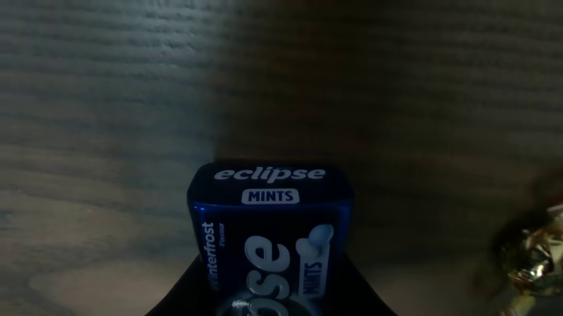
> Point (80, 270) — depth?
Roughly 0.108 m.
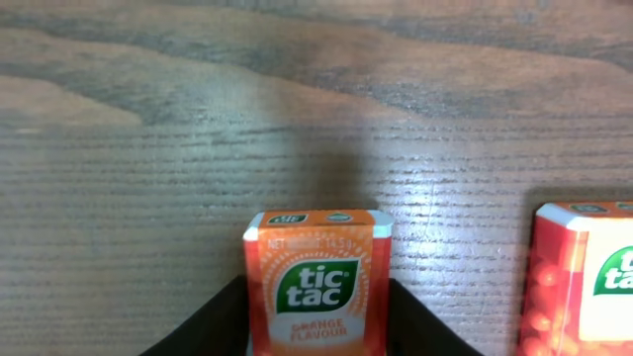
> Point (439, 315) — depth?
Roughly 0.102 m.
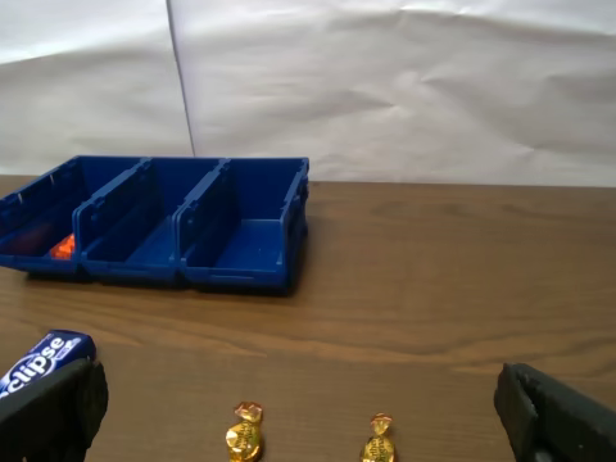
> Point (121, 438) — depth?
Roughly 0.271 m.
